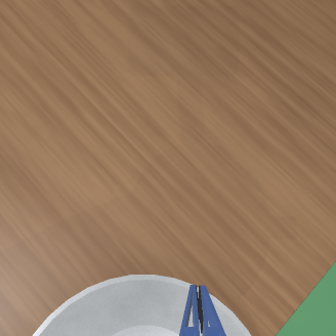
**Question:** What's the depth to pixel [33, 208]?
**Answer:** 194 mm

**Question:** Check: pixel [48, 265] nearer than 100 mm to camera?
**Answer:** no

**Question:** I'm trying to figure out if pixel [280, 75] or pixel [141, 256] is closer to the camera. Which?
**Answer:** pixel [141, 256]

